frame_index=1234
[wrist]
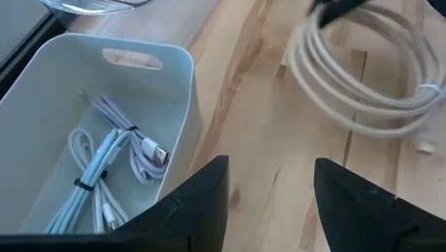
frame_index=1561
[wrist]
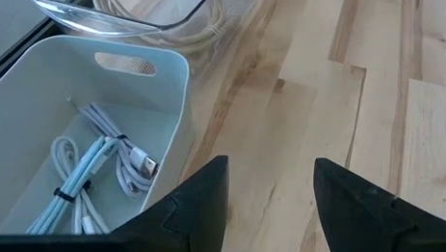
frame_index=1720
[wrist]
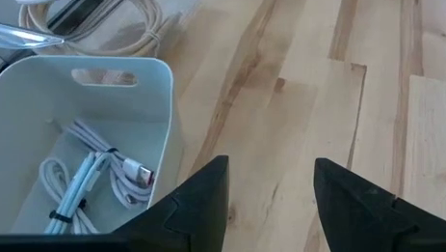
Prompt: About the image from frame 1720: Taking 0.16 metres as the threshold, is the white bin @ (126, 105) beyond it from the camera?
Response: yes

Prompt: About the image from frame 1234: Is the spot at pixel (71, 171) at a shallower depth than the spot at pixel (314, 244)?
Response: no

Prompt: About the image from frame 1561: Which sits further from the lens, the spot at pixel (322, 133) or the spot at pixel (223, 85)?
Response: the spot at pixel (223, 85)

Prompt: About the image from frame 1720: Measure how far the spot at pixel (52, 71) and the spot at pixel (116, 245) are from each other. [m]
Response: ~0.278 metres

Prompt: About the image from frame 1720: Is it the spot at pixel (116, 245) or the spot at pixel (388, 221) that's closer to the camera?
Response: the spot at pixel (116, 245)

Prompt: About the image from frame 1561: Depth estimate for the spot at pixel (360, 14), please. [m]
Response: ~0.376 metres

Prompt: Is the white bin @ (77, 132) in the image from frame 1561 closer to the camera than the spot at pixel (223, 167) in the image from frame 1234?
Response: no

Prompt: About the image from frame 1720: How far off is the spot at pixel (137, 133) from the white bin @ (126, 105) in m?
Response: ~0.031 metres

